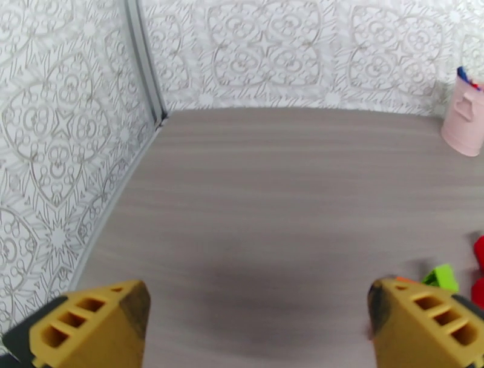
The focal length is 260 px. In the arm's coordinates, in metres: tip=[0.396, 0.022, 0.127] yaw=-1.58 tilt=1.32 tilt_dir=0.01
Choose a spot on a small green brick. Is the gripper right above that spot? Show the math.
Small green brick: at (441, 278)
Spot straight below the gripper: (265, 345)
Error right in the image ≈ 0.158 m
Error up in the image ≈ 0.023 m
Image right, in the arm's axes = (cos(yaw), sin(yaw)) = (cos(-1.58), sin(-1.58)) = (-0.009, -1.000)
Image up, in the arm's axes = (-sin(yaw), cos(yaw)) = (1.000, -0.009)
Move = error right * image right + error up * image up = 0.158 * (-0.009, -1.000) + 0.023 * (1.000, -0.009) = (0.022, -0.158) m
Target = tip + move = (0.396, 0.022) + (0.022, -0.158) = (0.418, -0.136) m
Distance to move = sqrt(0.022^2 + (-0.158)^2) = 0.160 m
Lined up (within 0.02 m)? 0.160 >= 0.02, so no
